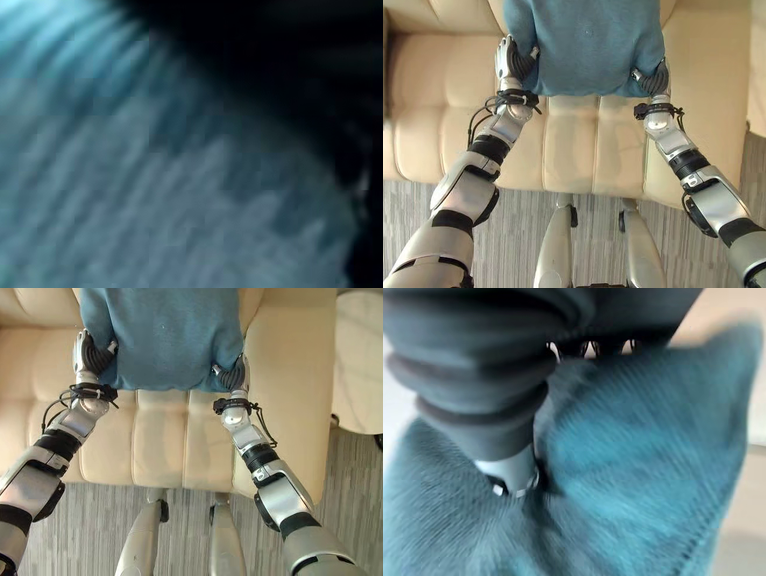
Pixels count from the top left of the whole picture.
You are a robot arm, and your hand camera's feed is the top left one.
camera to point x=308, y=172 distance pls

About 8.4 cm.

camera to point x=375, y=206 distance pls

About 9.9 cm.

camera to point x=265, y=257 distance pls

About 8.6 cm.

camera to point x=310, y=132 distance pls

About 7.7 cm.

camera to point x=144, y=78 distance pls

About 7.6 cm.

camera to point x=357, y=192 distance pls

About 9.6 cm.

